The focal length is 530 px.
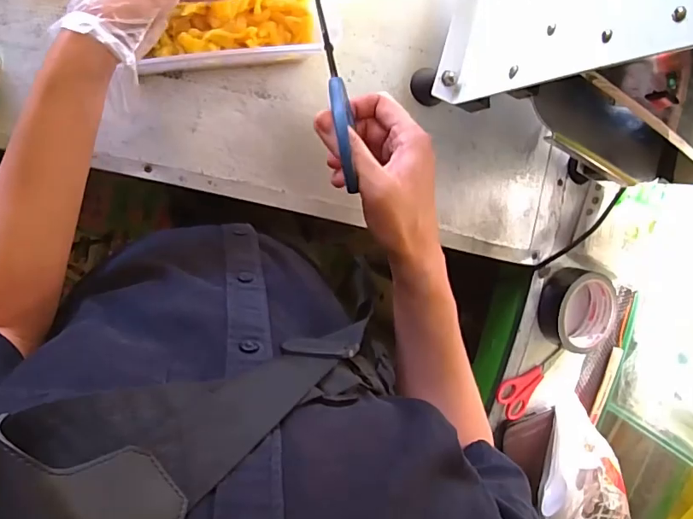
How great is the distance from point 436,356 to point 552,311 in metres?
0.266

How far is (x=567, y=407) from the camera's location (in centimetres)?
62.4

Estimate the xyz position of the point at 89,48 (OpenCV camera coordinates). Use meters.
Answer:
(-0.155, -0.132, 0.280)

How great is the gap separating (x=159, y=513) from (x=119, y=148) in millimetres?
372

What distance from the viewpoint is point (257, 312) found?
35.1cm

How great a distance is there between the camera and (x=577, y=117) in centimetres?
41.4

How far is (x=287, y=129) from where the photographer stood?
0.501 meters

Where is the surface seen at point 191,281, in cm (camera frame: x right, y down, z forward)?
(-10.9, 1.7, 36.2)

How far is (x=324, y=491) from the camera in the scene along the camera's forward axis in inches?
8.55

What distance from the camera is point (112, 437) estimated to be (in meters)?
0.211

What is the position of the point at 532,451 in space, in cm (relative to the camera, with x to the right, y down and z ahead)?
(24.6, 23.9, 61.0)

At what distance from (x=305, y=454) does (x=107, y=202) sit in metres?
1.187

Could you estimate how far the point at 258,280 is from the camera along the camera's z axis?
38.6 centimetres

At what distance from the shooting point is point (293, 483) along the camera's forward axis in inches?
8.58

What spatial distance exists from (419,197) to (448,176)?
18.3cm

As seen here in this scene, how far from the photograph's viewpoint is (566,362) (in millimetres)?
632

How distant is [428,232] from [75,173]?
0.861 feet
